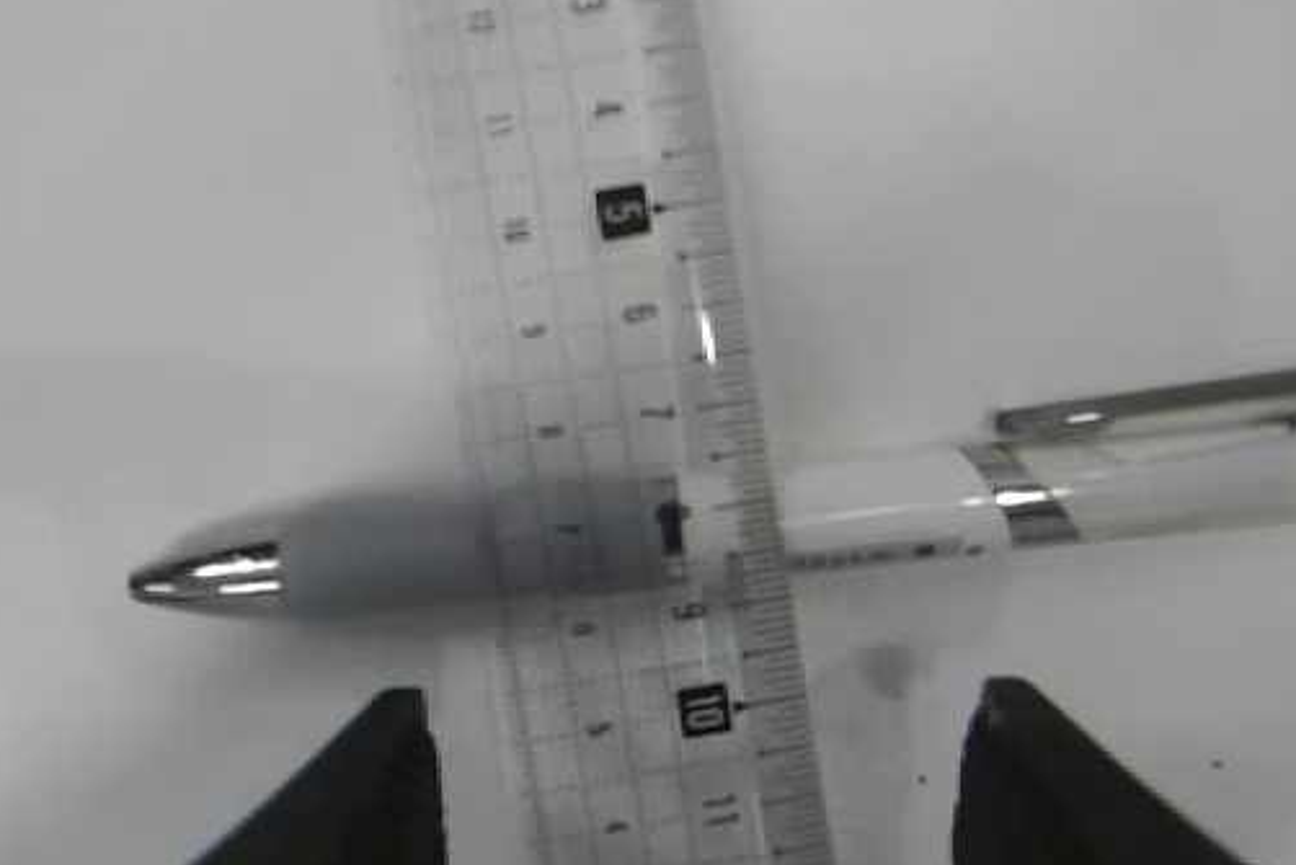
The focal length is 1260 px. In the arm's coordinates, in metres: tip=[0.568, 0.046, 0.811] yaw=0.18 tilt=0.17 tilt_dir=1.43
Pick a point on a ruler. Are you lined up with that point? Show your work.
Ruler: at (551, 37)
Where the gripper would land: (689, 680)
Offset right in the picture: about -0.014 m
Offset up in the picture: about 0.064 m
Picture right, in the arm's axes = (cos(yaw), sin(yaw)) = (cos(0.18), sin(0.18)) = (0.984, 0.179)
Picture up, in the arm's axes = (-sin(yaw), cos(yaw)) = (-0.179, 0.984)
Move = offset right * picture right + offset up * picture up = -0.014 * (0.984, 0.179) + 0.064 * (-0.179, 0.984) = (-0.025, 0.060) m
Goal = tip + move = (0.568, 0.046) + (-0.025, 0.060) = (0.543, 0.106) m
Length of the move = sqrt((-0.025)^2 + 0.060^2) = 0.065 m
Lined up (within 0.02 m)? 0.065 >= 0.02, so no
